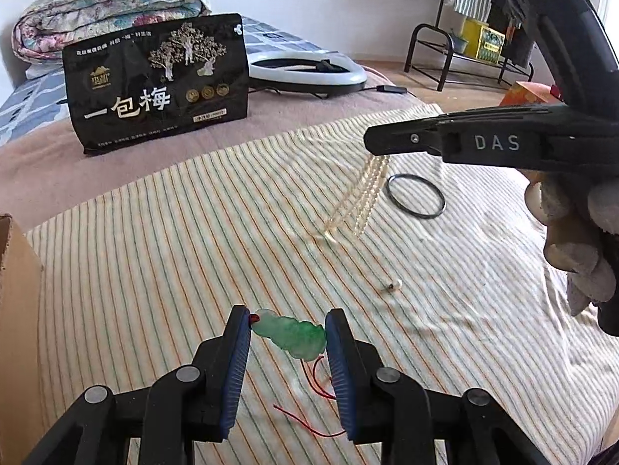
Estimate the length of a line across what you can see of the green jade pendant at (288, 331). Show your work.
Real size ≈ 1.4 cm
Opposite edges: (283, 350), (293, 318)
Size in pixels = √((293 - 283)² + (350 - 318)²) = 34 px
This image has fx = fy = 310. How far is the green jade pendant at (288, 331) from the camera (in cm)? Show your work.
Distance = focal length × real size / size in pixels = 310 × 1.4 / 34 = 12.8 cm
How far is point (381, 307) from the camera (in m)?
0.221
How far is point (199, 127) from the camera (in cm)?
38.3
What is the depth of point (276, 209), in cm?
28.2
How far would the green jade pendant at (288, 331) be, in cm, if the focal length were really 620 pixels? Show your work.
Distance = focal length × real size / size in pixels = 620 × 1.4 / 34 = 25.5 cm
